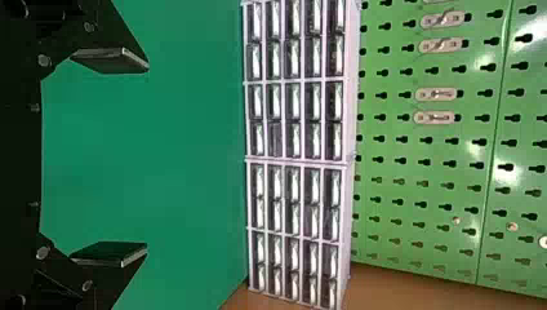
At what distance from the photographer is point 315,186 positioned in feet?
1.871

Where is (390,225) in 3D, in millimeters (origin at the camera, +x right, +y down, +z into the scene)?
(282, 166, 679)

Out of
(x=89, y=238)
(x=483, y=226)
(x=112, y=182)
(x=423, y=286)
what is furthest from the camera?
(x=423, y=286)

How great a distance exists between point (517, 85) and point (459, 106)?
10.1cm

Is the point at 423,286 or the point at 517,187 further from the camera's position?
the point at 423,286

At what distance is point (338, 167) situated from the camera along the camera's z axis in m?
0.545

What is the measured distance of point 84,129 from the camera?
303 mm

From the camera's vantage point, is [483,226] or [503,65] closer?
[503,65]

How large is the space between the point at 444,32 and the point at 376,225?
45.5 centimetres

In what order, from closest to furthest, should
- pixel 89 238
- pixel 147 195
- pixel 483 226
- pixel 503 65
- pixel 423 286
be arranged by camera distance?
pixel 89 238, pixel 147 195, pixel 503 65, pixel 483 226, pixel 423 286

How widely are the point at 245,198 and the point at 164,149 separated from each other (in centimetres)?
27.4

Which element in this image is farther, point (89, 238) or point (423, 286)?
point (423, 286)

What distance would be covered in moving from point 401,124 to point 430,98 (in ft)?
0.256

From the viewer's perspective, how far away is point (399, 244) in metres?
0.678

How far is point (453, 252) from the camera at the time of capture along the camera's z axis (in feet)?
2.072

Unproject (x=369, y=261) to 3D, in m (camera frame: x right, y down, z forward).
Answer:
(0.244, 0.267, 0.713)

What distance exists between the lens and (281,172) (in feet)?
1.946

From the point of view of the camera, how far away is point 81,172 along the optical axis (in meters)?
0.302

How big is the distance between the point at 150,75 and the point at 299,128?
0.968 feet

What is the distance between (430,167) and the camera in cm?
62.4

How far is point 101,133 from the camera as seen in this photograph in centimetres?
32.2

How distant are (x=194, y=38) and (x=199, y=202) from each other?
11.03 inches

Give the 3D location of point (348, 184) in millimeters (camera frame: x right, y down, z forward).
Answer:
(163, 58, 615)
